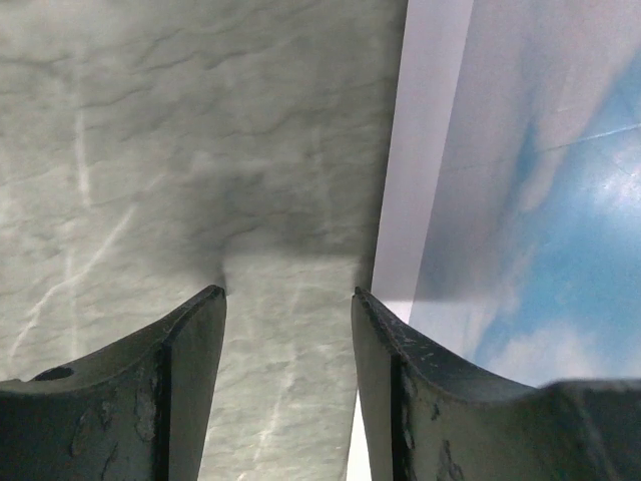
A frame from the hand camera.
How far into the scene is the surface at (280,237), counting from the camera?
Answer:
14.1 centimeters
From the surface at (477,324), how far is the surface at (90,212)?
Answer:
13.6 centimeters
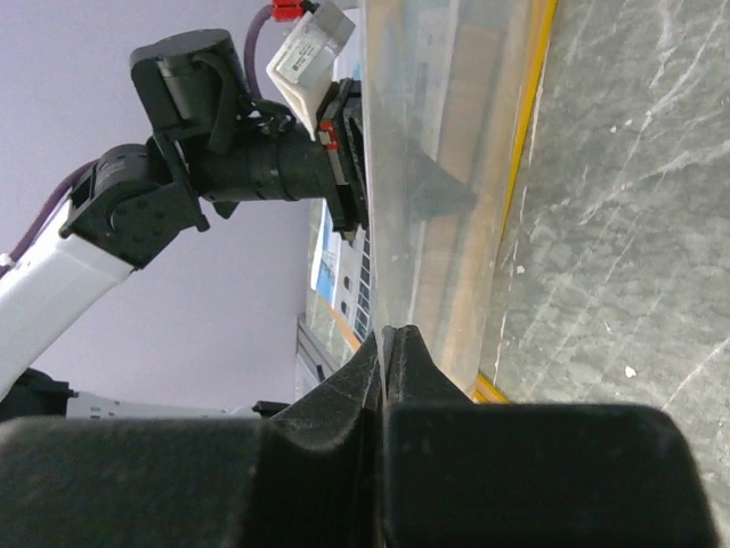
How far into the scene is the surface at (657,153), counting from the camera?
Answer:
25.7 centimeters
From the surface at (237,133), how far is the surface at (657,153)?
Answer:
27.7 centimeters
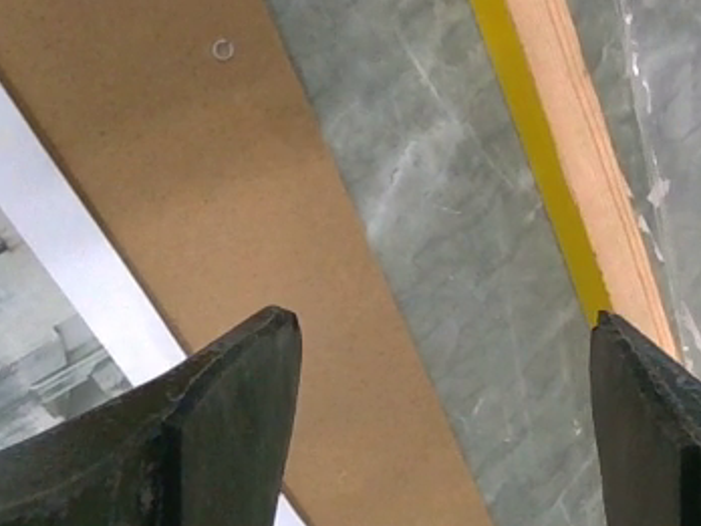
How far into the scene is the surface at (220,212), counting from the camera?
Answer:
20.7 centimeters
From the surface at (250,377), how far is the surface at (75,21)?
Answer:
10.3 centimeters
